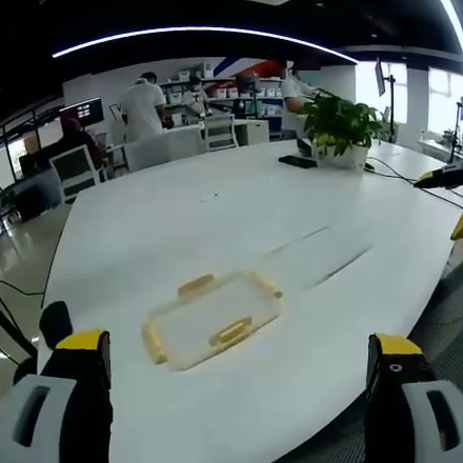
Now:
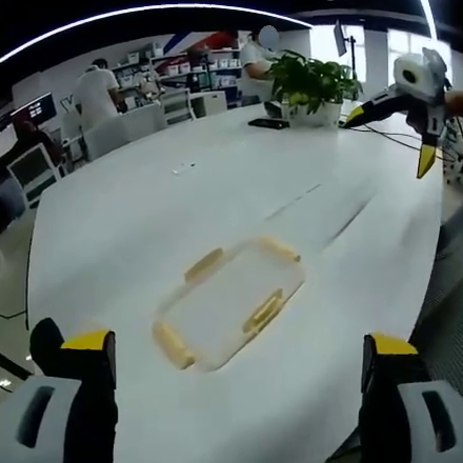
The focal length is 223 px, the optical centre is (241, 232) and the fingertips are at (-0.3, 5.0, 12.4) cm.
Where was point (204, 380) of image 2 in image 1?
[172, 377]
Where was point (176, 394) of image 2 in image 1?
[145, 382]
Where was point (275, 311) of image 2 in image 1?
[243, 335]
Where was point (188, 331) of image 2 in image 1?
[168, 336]
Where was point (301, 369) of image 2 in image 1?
[252, 387]
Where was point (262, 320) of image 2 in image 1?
[229, 339]
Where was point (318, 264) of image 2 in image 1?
[297, 302]
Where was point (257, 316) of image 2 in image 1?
[223, 334]
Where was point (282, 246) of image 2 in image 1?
[267, 282]
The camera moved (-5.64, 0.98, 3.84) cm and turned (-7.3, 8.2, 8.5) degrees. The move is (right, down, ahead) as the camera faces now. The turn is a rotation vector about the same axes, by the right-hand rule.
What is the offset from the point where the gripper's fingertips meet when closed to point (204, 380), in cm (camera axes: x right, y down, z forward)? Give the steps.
In image 1: (172, 377)
Lens distortion: too large to triangulate
Depth ≈ 18.6 cm
Right of the camera ≈ -3.7 cm
Down from the camera ≈ 14.8 cm
From the fingertips = (right, down, depth) - fingertips = (-3.7, 14.8, 18.6) - (-0.3, 5.0, 12.4) = (-3.4, 9.8, 6.2) cm
Between the fingers? no
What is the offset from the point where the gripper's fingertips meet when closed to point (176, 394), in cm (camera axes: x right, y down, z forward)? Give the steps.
In image 1: (145, 382)
Lens distortion: too large to triangulate
Depth ≈ 17.4 cm
Right of the camera ≈ -6.5 cm
Down from the camera ≈ 16.2 cm
From the fingertips = (right, down, depth) - fingertips = (-6.5, 16.2, 17.4) - (-0.3, 5.0, 12.4) = (-6.2, 11.2, 5.0) cm
Between the fingers? no
